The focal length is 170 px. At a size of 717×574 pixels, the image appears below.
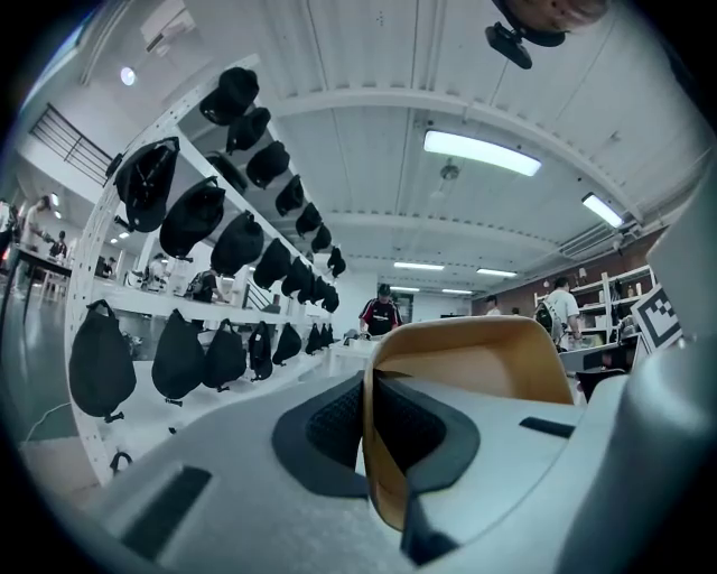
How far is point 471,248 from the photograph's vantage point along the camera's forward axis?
3.38 metres

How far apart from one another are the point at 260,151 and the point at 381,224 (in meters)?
2.37

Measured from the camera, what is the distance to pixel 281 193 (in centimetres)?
75.2

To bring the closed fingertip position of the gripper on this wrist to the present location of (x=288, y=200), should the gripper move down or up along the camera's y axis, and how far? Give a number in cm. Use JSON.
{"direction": "up", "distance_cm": 50.7}

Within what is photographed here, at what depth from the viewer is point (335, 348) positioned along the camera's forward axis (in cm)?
163.7

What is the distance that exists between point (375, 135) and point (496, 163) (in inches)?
47.70

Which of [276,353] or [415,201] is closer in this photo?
[276,353]

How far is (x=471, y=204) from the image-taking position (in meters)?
2.16

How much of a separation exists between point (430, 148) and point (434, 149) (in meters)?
0.03

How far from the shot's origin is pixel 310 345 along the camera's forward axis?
51.14 inches

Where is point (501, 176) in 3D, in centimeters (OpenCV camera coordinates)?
(170.9, -138.5, 152.9)

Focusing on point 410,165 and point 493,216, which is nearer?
point 410,165

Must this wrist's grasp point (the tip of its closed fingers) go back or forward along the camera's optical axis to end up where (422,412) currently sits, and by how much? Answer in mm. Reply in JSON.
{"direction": "back", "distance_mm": 46}

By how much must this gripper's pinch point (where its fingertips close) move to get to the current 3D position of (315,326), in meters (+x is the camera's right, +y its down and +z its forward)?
(-0.415, 0.275, 1.275)

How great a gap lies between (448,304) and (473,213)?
3657 millimetres

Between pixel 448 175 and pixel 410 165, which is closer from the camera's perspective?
pixel 448 175

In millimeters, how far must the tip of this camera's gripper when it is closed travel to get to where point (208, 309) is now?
609

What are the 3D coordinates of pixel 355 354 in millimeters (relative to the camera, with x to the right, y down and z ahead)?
(-77, 664, 1615)

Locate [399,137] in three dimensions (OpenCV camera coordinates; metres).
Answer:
(0.370, -1.559, 1.393)

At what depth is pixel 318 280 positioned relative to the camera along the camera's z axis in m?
1.42

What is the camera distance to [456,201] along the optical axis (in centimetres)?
216.9

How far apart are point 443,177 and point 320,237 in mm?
1335

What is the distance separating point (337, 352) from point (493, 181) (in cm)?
277.5

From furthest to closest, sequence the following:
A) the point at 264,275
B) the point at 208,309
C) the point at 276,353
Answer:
1. the point at 276,353
2. the point at 264,275
3. the point at 208,309

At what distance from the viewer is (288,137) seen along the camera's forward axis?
1.35 m

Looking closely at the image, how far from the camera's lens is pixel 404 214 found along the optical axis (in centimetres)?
268.7

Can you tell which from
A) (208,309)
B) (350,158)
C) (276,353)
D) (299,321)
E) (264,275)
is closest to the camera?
(208,309)
